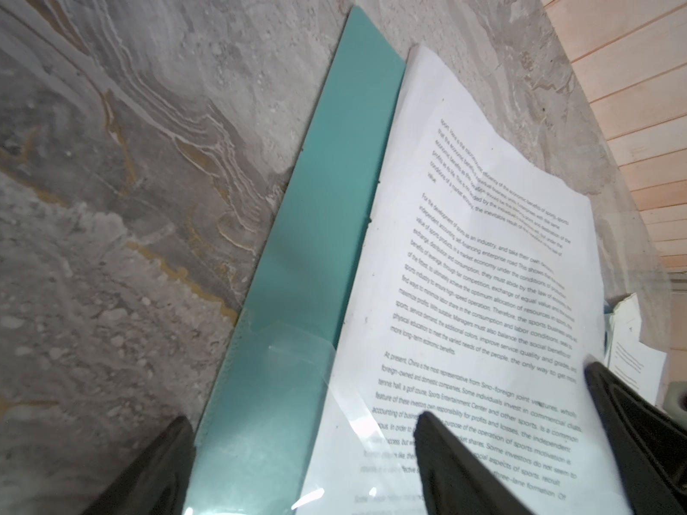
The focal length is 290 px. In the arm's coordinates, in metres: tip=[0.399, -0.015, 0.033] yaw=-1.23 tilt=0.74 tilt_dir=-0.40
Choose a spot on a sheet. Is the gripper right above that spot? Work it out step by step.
Sheet: pixel (472, 335)
Spot straight below the gripper: (270, 407)
Offset right in the image ≈ 0.140 m
Offset up in the image ≈ 0.014 m
Image right, in the arm's axes = (cos(yaw), sin(yaw)) = (cos(-1.23), sin(-1.23)) = (0.334, -0.942)
Image up, in the arm's axes = (-sin(yaw), cos(yaw)) = (0.942, 0.334)
Move = offset right × image right + offset up × image up = 0.140 × (0.334, -0.942) + 0.014 × (0.942, 0.334) = (0.060, -0.127) m
Target = tip + move = (0.399, -0.015) + (0.060, -0.127) = (0.459, -0.142) m
Distance to move = √(0.060² + (-0.127)²) = 0.140 m
Lined up (within 0.02 m)? 0.140 ≥ 0.02, so no
